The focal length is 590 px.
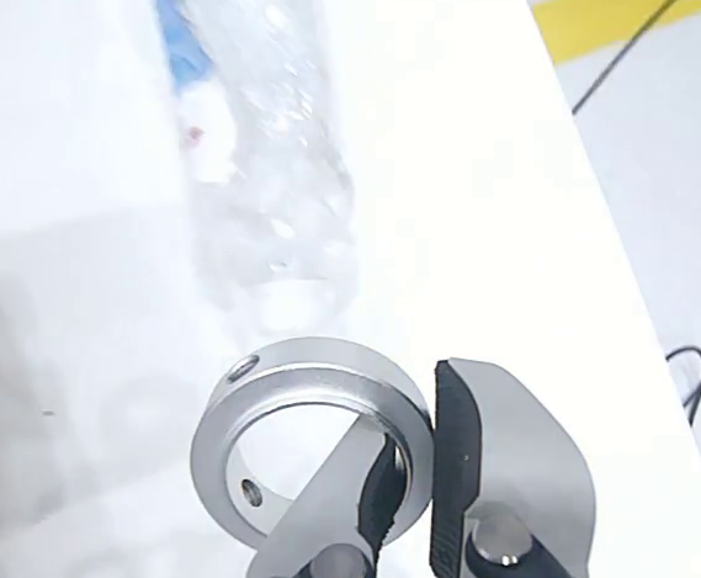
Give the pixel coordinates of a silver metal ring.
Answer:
(217, 466)

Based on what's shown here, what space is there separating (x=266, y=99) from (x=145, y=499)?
18.2 cm

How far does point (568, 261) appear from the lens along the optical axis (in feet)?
0.917

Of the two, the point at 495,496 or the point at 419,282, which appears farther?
the point at 419,282

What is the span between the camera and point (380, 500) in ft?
0.355

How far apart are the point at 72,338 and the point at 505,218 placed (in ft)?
0.667

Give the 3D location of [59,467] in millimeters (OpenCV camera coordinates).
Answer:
(-133, 84, 275)

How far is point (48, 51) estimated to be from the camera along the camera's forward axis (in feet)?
0.953

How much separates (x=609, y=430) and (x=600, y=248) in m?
0.089

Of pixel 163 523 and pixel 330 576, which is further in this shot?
pixel 163 523

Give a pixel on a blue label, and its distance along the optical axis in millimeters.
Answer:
(182, 38), 241 millimeters

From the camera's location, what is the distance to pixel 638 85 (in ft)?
3.044

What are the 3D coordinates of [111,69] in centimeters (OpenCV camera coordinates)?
(-10.7, -9.3, 29.0)

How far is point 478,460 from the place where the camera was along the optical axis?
93 mm

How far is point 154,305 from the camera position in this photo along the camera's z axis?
28.0 centimetres

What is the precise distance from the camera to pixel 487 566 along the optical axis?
7.6cm

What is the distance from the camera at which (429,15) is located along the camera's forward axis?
0.966 feet

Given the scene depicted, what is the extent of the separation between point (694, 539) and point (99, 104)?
0.350m

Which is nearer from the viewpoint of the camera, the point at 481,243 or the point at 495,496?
the point at 495,496
